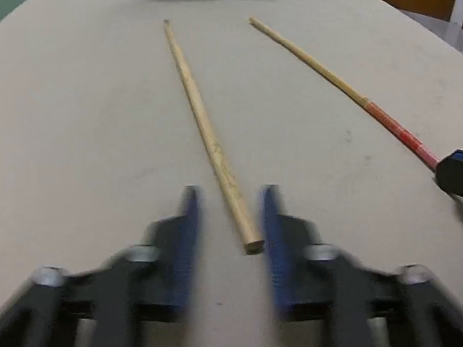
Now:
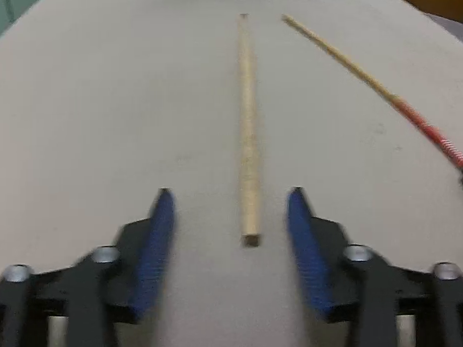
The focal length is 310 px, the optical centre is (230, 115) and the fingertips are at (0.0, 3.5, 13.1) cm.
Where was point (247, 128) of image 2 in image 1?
[211, 136]
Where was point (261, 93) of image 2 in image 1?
[231, 100]
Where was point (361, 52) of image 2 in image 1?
[331, 52]
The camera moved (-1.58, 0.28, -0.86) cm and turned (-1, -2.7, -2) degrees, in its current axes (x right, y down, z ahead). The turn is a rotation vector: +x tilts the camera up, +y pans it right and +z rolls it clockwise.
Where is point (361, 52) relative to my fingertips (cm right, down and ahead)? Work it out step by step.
In image 1: (331, 52)
Lens distortion: too large to triangulate
Depth by eye ≈ 25.7 cm
Right of the camera ≈ 11.8 cm
Down from the camera ≈ -5.8 cm
Offset = (right, down, depth) − fingertips = (11.8, -5.8, 25.7) − (0.0, 3.5, 13.1) = (11.8, -9.3, 12.6) cm
Between the fingers? no
